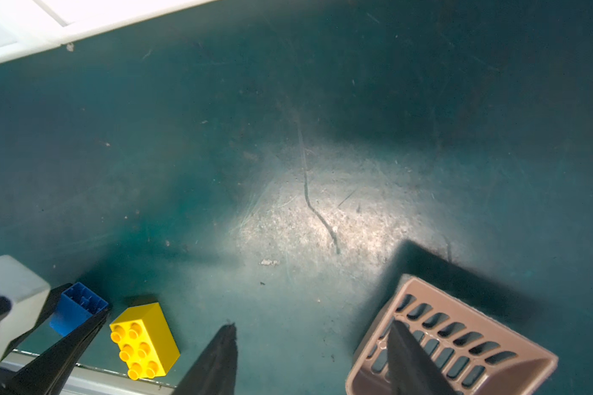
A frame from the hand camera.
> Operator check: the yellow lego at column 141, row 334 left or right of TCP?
left
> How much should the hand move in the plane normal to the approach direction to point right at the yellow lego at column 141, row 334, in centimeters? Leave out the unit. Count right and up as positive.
(-12.1, -10.6)
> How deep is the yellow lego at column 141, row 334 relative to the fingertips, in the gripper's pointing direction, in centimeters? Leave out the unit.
8.2
